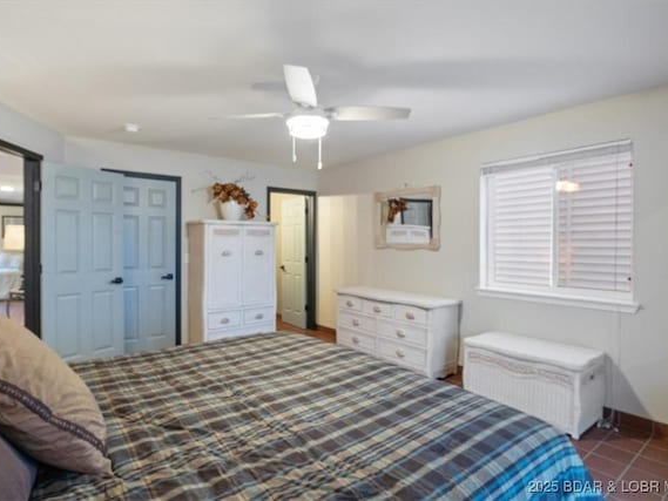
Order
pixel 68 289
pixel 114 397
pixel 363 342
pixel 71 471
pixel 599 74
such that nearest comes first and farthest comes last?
pixel 71 471 < pixel 114 397 < pixel 599 74 < pixel 68 289 < pixel 363 342

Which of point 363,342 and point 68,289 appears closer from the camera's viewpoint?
point 68,289

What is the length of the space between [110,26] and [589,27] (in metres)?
2.22

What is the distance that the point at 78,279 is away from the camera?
135 inches

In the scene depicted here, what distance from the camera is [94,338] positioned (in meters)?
3.54

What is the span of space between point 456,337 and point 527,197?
1.43 m

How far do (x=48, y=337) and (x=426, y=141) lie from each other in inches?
152

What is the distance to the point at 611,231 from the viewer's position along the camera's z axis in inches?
113

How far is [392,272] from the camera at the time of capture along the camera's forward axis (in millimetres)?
4468

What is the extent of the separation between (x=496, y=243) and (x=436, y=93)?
1.58 metres

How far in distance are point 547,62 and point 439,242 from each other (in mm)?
1992

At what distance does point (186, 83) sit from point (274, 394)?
1.96m

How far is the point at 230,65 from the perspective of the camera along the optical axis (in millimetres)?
2178

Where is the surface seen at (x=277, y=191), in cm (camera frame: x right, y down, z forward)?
(-74, -77, 511)

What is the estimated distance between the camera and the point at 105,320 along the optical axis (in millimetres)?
3611

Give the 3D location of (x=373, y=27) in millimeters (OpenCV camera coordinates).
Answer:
(183, -1034, 1828)

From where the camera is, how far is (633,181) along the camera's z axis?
2.73 metres

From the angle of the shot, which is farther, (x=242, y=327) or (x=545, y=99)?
(x=242, y=327)

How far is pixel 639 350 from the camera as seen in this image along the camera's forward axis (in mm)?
2697

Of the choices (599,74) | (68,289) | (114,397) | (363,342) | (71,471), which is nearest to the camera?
(71,471)

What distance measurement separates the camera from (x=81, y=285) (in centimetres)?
344

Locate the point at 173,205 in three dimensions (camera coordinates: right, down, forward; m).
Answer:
(-1.78, -0.49, 4.27)

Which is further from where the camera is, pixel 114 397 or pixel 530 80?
pixel 530 80
